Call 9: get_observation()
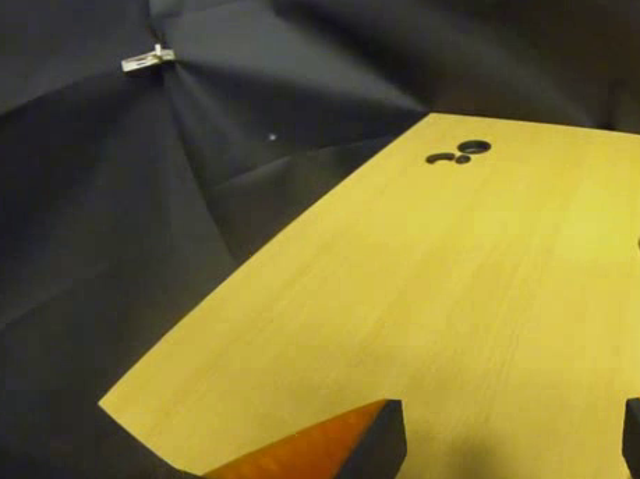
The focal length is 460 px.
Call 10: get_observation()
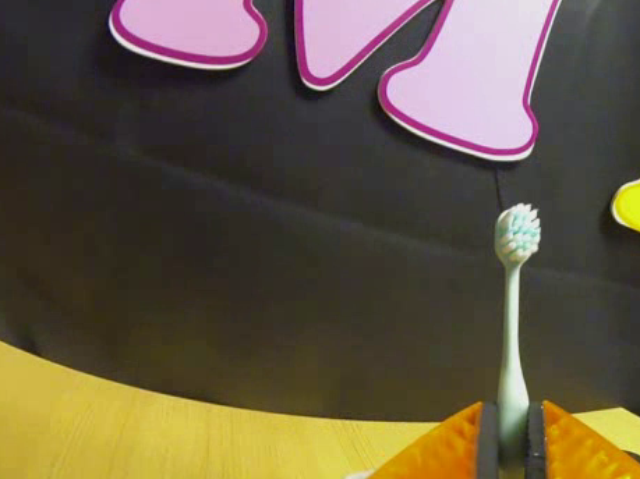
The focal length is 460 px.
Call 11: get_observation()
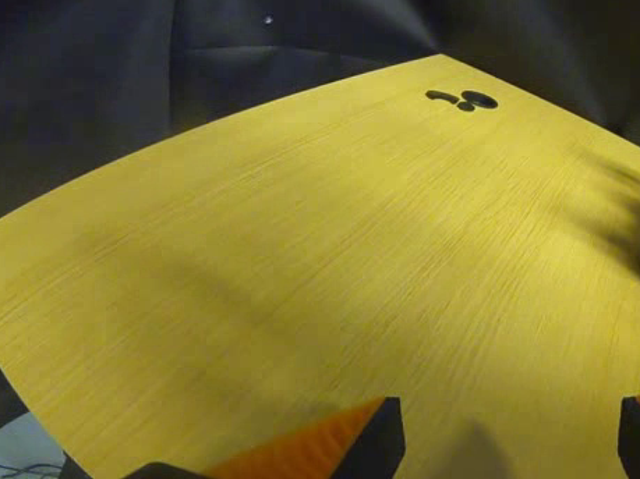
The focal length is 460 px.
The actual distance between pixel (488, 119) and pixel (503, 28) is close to 18.6 cm.
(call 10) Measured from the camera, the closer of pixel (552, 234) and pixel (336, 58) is pixel (336, 58).
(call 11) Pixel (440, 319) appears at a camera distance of 24.0 cm.
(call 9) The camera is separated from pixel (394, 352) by 33.7 cm.
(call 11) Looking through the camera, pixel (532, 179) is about 37.1 cm away.
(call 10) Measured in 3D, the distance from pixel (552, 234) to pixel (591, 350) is 18.9 cm.
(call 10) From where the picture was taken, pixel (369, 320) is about 39.4 cm away.
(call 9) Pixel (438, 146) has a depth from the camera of 65.1 cm.
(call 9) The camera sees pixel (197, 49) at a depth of 65.2 cm.
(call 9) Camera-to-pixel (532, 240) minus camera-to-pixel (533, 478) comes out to 19.9 cm.
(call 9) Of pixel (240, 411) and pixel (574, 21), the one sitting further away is pixel (574, 21).
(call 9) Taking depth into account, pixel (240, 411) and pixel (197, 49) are 59.3 cm apart.
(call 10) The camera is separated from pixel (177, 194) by 32.9 cm.
